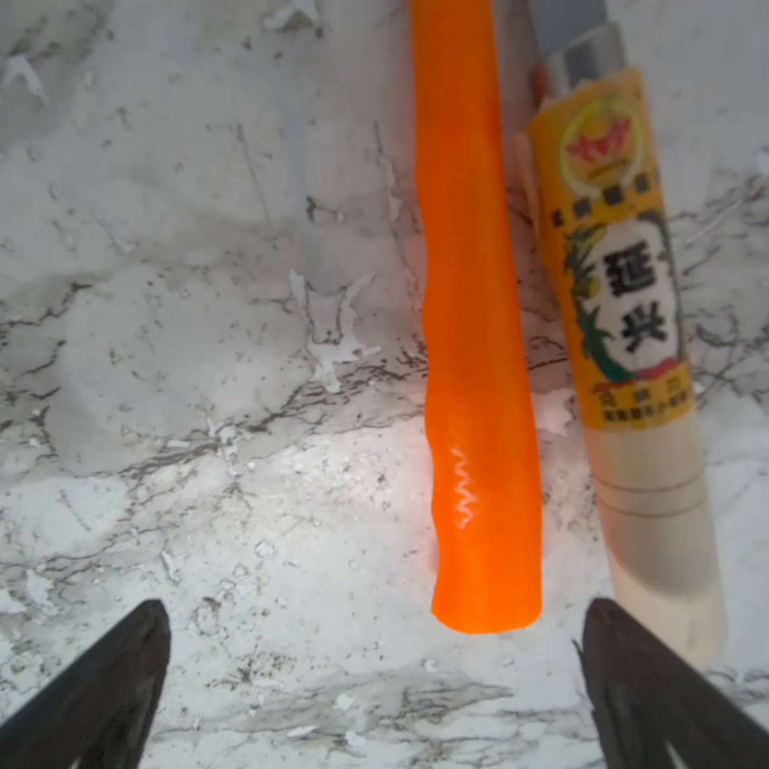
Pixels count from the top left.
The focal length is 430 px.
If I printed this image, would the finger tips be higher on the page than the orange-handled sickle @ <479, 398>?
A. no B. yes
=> A
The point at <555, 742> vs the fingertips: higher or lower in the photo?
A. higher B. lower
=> B
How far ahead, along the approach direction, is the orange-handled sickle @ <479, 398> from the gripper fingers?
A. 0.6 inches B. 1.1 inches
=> B
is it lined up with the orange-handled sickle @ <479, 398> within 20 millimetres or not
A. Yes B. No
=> B
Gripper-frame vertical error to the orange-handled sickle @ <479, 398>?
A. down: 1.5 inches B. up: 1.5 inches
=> B
